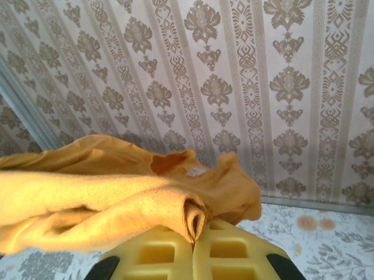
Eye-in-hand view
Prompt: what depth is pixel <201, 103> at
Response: ~0.523 metres.

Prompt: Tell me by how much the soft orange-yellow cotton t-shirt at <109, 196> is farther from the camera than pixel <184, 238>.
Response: ~0.020 metres.

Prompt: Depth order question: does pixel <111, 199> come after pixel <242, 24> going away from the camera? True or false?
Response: False.

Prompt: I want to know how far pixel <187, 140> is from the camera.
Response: ~0.607 metres.

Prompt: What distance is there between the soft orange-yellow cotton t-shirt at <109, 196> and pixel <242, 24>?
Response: ~0.394 metres.

